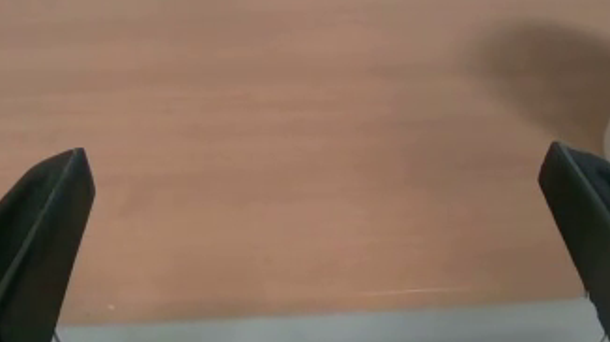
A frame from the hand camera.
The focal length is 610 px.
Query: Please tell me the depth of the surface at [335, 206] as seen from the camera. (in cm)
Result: ~41.7 centimetres
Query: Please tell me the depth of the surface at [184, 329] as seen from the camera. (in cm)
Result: ~38.2 centimetres
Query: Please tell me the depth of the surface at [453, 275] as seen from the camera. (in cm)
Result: ~37.3 centimetres
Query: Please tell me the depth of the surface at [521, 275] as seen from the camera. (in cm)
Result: ~37.5 centimetres
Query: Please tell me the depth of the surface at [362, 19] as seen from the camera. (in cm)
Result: ~63.2 centimetres
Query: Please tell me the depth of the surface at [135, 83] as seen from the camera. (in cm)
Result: ~53.4 centimetres
